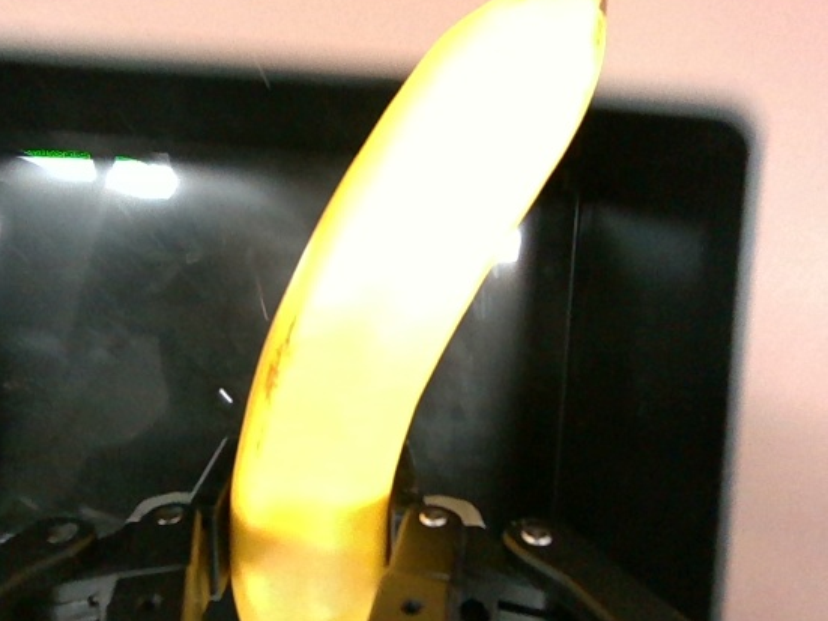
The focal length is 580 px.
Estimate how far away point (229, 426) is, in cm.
25.3
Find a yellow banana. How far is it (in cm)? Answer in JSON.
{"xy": [453, 167], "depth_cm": 10.3}
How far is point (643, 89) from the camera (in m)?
0.256
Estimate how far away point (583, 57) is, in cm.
10.4
